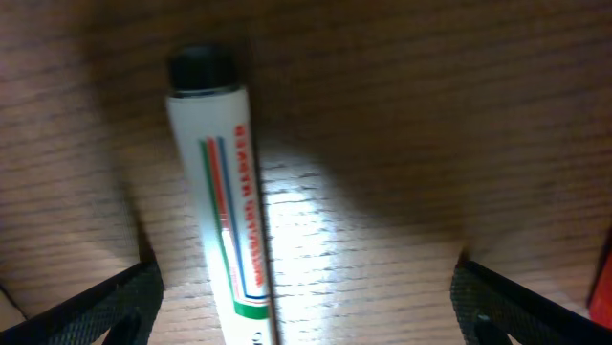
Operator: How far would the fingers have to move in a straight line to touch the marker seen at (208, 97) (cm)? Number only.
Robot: 6.3
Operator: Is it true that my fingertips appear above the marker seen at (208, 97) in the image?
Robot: no
